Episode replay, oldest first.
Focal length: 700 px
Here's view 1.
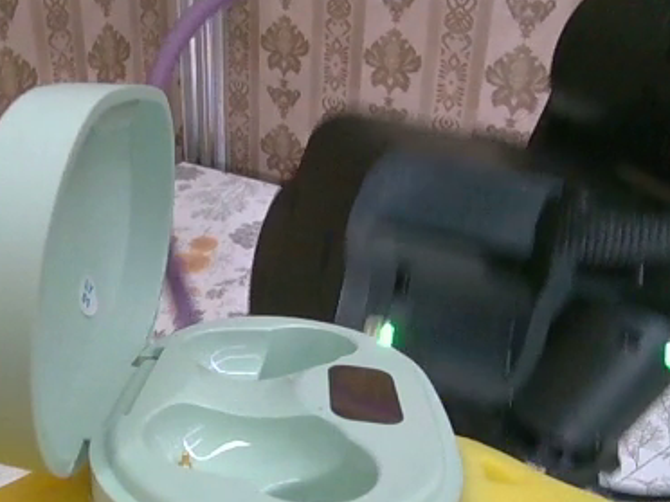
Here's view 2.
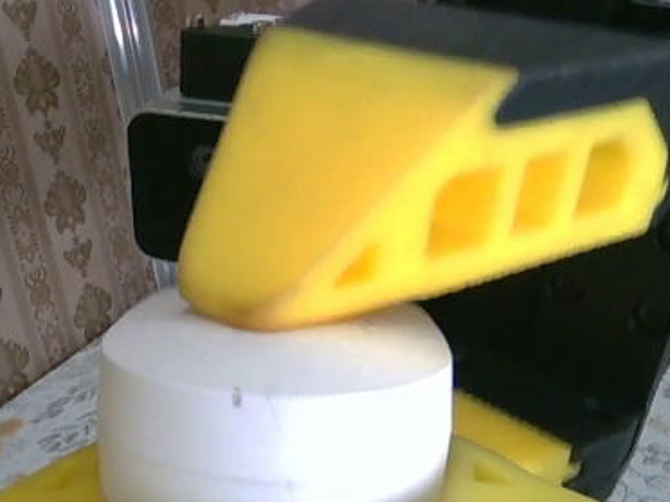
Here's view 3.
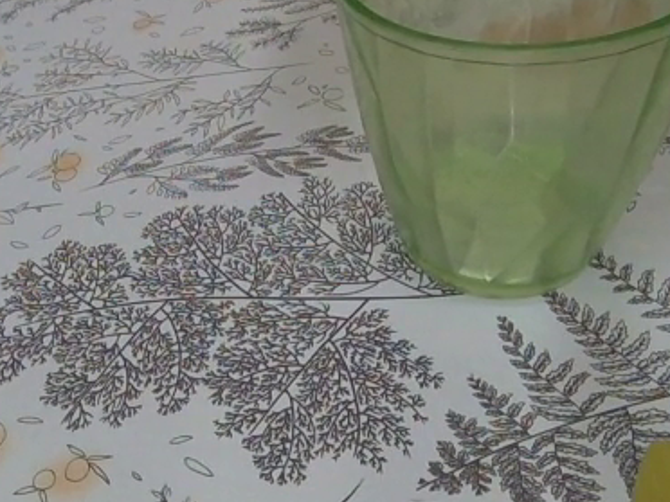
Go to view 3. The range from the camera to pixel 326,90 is 11.0 in.
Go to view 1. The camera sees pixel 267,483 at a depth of 2.9 in.
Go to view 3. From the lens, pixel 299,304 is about 8.3 in away.
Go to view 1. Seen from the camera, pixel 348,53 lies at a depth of 32.1 in.
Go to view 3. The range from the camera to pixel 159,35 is 12.7 in.
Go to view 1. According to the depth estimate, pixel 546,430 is 8.1 in from the camera.
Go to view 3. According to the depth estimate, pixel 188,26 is 12.8 in from the camera.
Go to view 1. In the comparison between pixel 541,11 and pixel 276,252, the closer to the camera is pixel 276,252.
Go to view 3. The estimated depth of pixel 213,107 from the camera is 11.0 in.
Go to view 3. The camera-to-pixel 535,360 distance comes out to 7.5 in.
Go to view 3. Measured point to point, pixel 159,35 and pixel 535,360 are 9.0 in apart.
